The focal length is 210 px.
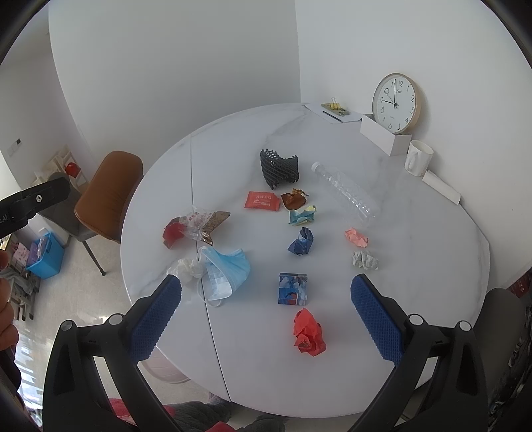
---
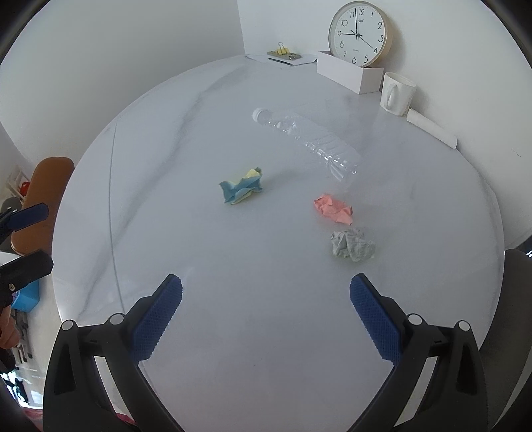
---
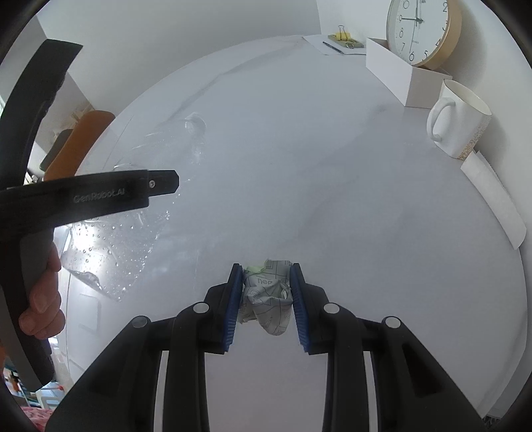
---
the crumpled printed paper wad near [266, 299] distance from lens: 3.9 inches
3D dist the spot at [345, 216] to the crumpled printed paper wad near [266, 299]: 5.5 inches
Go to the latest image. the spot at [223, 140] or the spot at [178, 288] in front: the spot at [178, 288]
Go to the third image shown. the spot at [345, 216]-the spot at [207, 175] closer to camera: the spot at [345, 216]
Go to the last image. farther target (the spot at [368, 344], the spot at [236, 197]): the spot at [236, 197]
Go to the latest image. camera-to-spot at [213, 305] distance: 3.2 inches
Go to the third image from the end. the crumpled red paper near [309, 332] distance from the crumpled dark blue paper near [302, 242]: 7.1 inches
